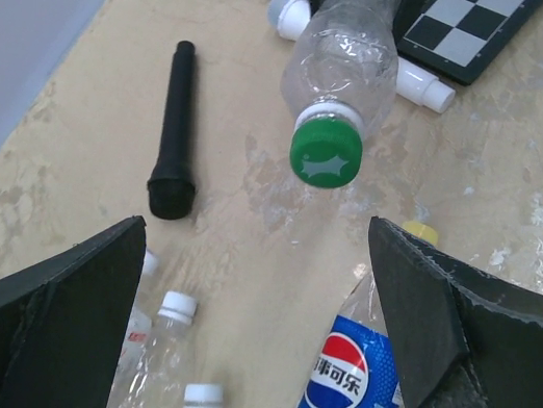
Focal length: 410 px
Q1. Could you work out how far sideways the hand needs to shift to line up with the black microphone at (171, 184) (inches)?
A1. Left by 4 inches

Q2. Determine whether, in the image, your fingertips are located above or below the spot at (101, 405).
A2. Above

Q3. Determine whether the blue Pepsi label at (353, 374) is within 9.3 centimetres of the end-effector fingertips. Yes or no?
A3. No

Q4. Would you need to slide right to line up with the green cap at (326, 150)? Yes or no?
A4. Yes

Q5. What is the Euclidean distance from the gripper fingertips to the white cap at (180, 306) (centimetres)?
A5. About 24 centimetres

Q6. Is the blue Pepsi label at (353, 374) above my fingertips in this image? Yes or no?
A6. No

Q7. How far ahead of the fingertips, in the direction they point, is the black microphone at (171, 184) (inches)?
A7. About 7 inches

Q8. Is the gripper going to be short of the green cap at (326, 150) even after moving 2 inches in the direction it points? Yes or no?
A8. No

